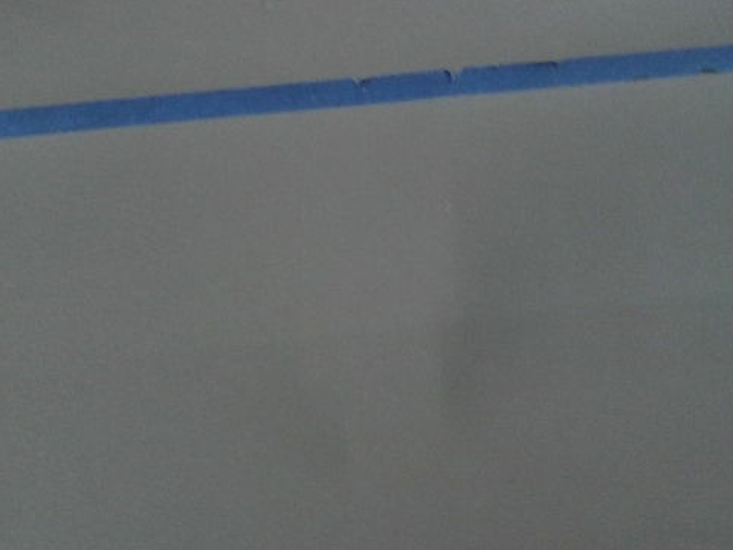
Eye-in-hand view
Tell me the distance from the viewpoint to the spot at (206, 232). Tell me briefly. The spot at (206, 232) sits 23 cm from the camera.
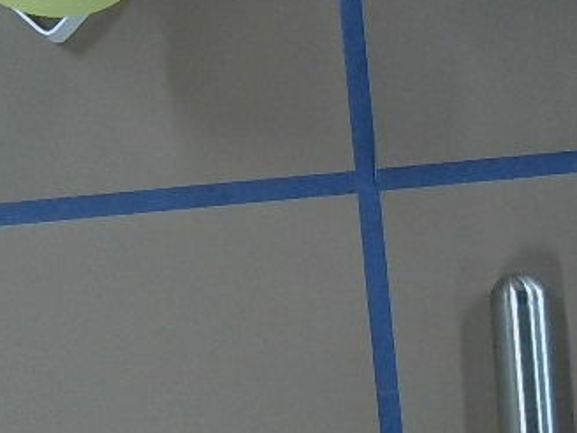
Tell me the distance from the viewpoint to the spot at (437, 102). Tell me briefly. The spot at (437, 102) sits 36 cm from the camera.
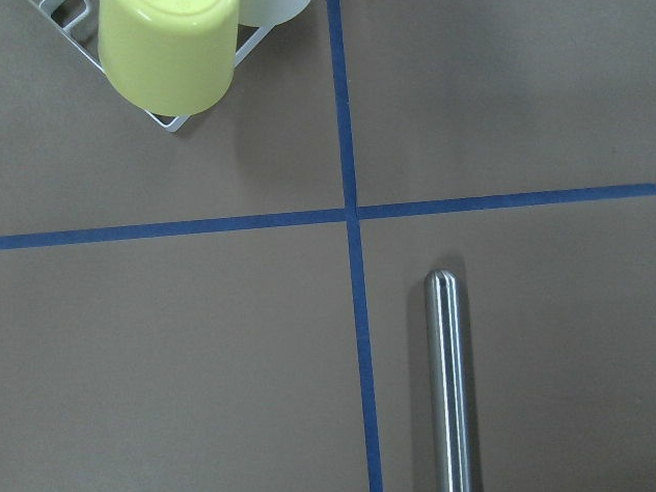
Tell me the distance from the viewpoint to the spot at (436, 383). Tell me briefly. The spot at (436, 383) sits 35 cm from the camera.
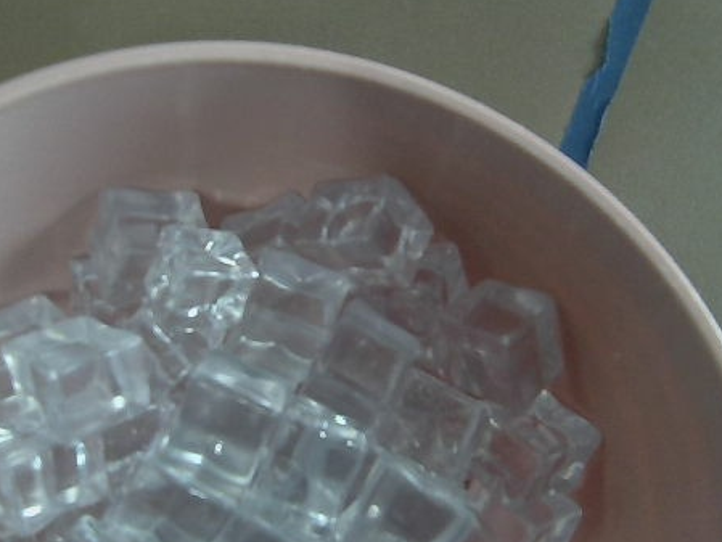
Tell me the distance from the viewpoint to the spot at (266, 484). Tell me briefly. The spot at (266, 484) sits 17 cm from the camera.
